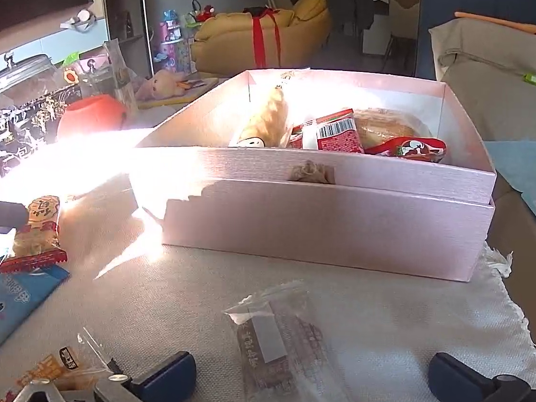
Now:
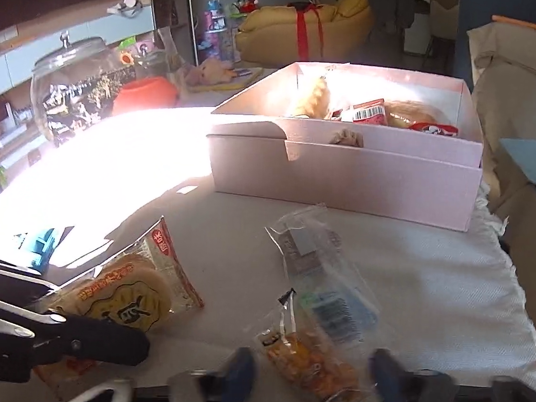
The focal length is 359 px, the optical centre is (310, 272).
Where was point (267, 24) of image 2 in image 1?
[222, 31]
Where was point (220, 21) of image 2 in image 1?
[176, 32]
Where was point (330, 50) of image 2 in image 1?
[288, 56]
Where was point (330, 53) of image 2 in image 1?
[288, 59]
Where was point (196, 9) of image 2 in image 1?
[152, 20]
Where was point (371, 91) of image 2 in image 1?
[336, 101]
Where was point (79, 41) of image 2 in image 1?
[24, 60]
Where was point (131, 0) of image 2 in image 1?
[85, 13]
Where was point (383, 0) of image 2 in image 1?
[341, 1]
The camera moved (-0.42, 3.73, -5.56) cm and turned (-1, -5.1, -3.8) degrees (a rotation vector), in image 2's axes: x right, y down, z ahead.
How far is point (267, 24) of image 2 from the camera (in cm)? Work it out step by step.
Match in image 1: (222, 31)
Lens distortion: too large to triangulate
Depth ≈ 145.3 cm
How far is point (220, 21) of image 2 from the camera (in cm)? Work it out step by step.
Match in image 1: (176, 32)
Lens distortion: too large to triangulate
Depth ≈ 269.8 cm
